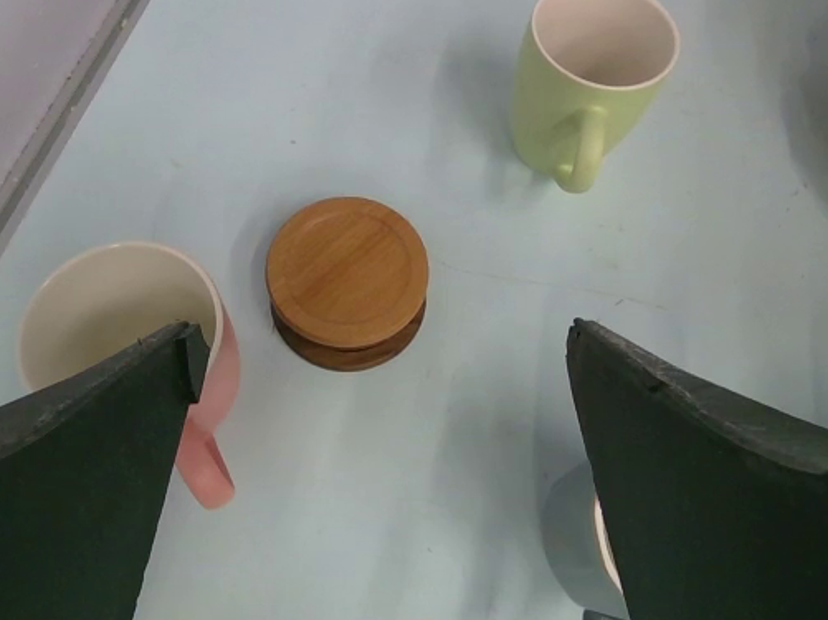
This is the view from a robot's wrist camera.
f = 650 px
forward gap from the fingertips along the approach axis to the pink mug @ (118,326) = 9 cm
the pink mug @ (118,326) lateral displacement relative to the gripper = 13 cm left
